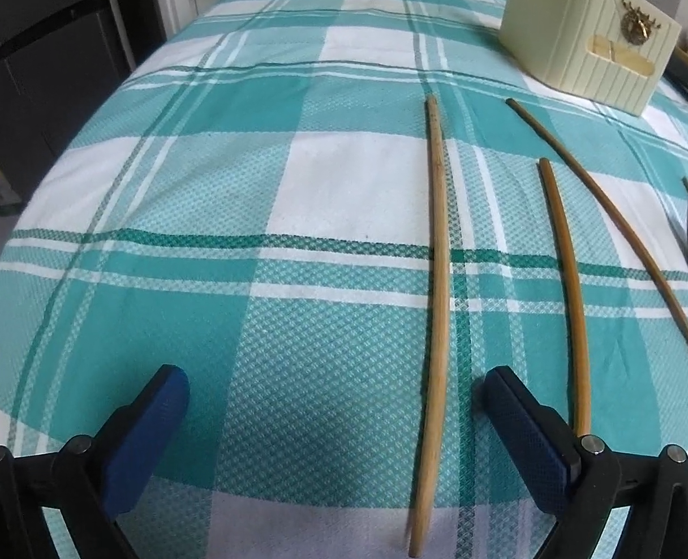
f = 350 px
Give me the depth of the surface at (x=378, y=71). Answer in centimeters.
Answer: Along the camera's viewing axis, the surface at (x=378, y=71) is 21.8cm out.
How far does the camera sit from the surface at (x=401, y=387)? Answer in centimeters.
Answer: The distance from the camera to the surface at (x=401, y=387) is 10.9cm.
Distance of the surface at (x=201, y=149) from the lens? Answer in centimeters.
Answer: The range from the camera to the surface at (x=201, y=149) is 17.0cm.
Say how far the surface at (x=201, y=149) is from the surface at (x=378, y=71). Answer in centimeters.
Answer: The vector from the surface at (x=201, y=149) to the surface at (x=378, y=71) has a length of 13.8cm.
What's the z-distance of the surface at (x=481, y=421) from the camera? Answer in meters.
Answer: The camera sees the surface at (x=481, y=421) at a depth of 0.102m.
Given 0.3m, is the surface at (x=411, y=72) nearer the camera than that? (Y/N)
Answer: Y
